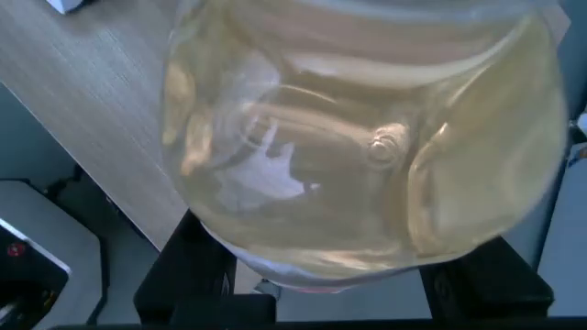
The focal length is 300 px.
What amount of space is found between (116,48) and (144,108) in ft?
0.301

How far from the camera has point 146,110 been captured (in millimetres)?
395

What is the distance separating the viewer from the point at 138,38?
0.414m

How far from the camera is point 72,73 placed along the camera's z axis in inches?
14.52

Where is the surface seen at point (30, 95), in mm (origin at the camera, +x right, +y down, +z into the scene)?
(-302, -79, 345)

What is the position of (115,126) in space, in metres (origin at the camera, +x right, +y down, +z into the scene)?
(-0.221, -0.047, 0.375)

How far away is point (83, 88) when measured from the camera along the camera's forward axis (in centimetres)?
37.0

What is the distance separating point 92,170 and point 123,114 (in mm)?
80

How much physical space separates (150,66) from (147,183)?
0.165 meters

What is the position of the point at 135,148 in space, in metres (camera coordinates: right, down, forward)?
(-0.198, -0.020, 0.378)

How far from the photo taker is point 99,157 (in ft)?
1.179

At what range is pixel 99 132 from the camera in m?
0.366

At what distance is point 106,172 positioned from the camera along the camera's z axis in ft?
1.177

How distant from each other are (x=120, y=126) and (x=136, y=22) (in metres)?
0.159

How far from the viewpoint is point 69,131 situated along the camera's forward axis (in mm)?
353

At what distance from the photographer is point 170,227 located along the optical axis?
37.3 cm

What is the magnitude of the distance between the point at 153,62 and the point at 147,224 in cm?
22.1

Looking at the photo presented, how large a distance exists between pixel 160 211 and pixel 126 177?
58 mm
